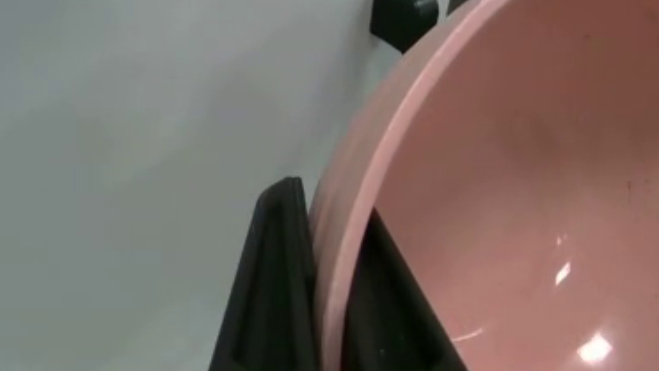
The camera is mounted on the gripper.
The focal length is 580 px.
What's the distance from my viewpoint to point (55, 134)? No need to be exact. Its depth is about 16 centimeters.
Could you tell me how far apart point (629, 183) and point (79, 119) really are? No need to be exact. Approximately 16 centimeters.
Relative to the camera, is point (260, 148) farther off than point (658, 94)? Reply YES or NO. YES
Guess how far point (629, 183) is from the lens. No need to be exact. Roughly 18 centimeters.
depth of point (79, 119)
No need to be exact. 16 centimeters.
How far does point (480, 139) lie from the point of view of this shot? No need to be exact. It's about 16 centimeters away.
At what distance from the camera does point (484, 231) appear? No need to be exact. Estimated at 17 centimeters.
